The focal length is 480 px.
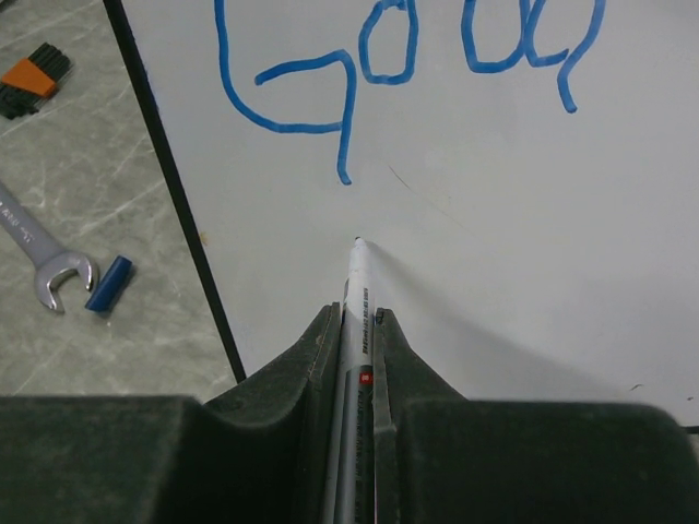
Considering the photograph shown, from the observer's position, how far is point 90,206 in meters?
0.379

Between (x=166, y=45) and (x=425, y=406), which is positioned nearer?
(x=425, y=406)

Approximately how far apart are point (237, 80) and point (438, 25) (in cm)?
7.1

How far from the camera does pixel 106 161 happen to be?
1.294ft

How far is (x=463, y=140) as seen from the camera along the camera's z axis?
17.2 centimetres

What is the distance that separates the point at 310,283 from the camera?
0.208 metres

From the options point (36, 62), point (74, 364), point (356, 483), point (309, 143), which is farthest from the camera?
point (36, 62)

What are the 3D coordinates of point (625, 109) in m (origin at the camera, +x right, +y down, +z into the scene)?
(0.098, -0.054, 0.162)

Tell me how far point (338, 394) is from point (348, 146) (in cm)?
9.9

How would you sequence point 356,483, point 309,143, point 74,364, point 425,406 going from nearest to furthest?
1. point 425,406
2. point 356,483
3. point 309,143
4. point 74,364

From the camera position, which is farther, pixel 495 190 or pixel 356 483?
pixel 495 190

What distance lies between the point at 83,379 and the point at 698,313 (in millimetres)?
362

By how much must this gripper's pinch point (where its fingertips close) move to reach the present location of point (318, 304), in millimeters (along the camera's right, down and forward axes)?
(-17, 1, 64)

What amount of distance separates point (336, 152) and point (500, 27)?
0.070 metres

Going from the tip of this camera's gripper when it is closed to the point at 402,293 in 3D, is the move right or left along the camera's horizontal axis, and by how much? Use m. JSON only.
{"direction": "right", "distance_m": 0.020}

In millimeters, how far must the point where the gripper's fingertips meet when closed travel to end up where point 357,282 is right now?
12

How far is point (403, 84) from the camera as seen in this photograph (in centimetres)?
16.3

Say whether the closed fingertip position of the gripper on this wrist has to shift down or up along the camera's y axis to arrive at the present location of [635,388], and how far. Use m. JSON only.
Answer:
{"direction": "down", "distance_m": 0.045}

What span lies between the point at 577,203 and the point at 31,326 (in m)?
0.362

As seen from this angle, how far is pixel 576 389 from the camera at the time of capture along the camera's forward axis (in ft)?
0.759

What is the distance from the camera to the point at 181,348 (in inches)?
12.80

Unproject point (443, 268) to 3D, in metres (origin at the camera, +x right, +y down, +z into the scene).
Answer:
(0.040, 0.003, 0.199)

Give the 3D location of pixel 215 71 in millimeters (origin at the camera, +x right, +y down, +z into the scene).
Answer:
(-46, -66, 165)

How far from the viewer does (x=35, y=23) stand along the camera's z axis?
47.0 centimetres

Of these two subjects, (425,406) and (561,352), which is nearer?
(425,406)

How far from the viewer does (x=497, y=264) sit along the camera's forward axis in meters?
0.197

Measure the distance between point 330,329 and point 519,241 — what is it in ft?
0.348
